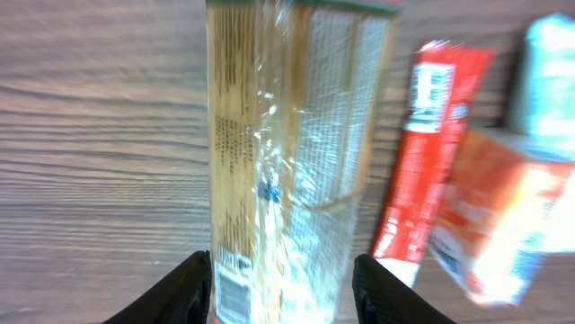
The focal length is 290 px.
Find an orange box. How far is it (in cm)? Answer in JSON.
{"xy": [509, 175], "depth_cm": 11.6}
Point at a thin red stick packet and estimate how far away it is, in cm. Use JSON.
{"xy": [450, 67], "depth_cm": 13.7}
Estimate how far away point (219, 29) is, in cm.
11.3
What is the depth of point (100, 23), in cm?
13.8
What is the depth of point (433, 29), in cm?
13.8
